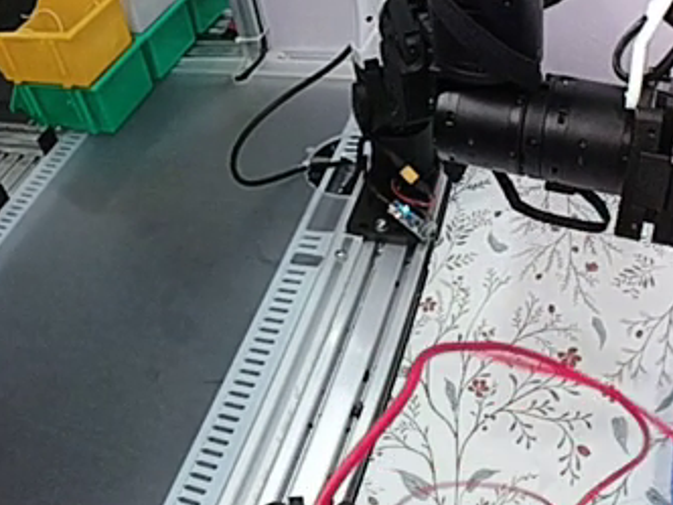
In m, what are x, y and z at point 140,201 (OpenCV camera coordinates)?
(-0.213, -0.053, 0.733)

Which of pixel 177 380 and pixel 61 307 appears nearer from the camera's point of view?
pixel 177 380

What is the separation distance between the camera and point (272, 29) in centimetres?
87.3

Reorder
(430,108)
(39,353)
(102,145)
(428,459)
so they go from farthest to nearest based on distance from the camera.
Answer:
1. (102,145)
2. (39,353)
3. (428,459)
4. (430,108)

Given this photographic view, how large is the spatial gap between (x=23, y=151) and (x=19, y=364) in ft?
1.158

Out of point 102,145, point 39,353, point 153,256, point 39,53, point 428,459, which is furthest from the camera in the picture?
point 102,145

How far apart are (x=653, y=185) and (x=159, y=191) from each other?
0.563m

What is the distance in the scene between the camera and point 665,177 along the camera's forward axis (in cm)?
28.6

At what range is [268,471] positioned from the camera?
0.500m

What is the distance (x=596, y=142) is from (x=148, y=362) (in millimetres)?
422

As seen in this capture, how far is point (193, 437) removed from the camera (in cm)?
52.8

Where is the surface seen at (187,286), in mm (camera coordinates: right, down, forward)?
(-139, 33, 637)

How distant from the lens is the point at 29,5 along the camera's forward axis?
314.0 centimetres

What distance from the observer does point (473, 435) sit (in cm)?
49.7

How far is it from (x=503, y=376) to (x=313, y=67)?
50.0 centimetres

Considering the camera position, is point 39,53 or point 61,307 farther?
point 39,53

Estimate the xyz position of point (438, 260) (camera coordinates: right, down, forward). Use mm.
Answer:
(92, 8, 617)

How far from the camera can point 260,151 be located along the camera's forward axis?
761 millimetres

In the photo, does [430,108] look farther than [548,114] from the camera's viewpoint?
Yes

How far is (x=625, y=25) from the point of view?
72.3 centimetres

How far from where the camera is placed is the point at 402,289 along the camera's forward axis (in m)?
0.603

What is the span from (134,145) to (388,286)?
0.386m

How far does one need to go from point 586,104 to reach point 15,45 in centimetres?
67.6
